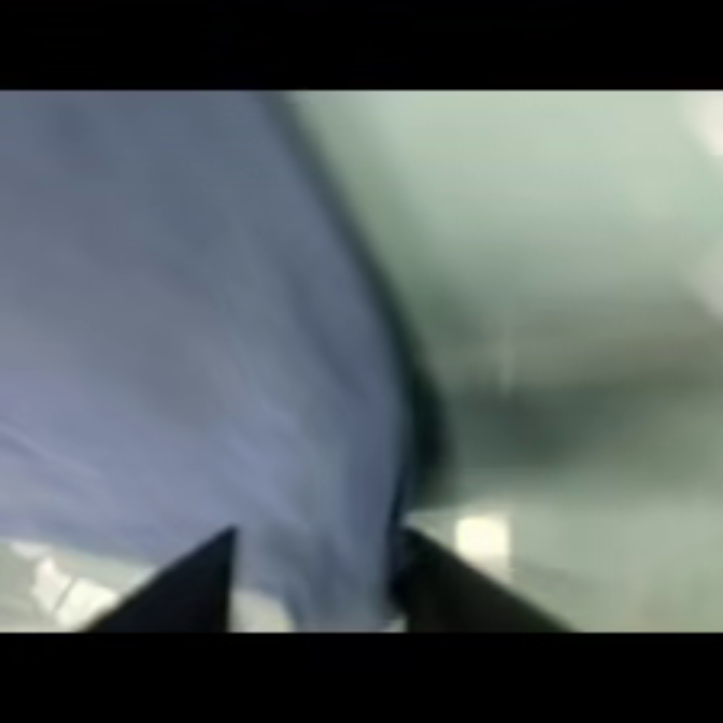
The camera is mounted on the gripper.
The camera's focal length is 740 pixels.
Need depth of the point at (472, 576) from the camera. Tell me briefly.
16.1 centimetres from the camera.
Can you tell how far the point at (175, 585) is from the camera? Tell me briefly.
Estimated at 14.9 centimetres.
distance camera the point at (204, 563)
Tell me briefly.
Close to 16.4 centimetres.
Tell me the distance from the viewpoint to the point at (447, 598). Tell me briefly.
About 15.3 centimetres.
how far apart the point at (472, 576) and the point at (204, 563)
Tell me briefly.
approx 5.9 centimetres
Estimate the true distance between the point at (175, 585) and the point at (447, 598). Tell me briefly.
That's roughly 5.6 centimetres.
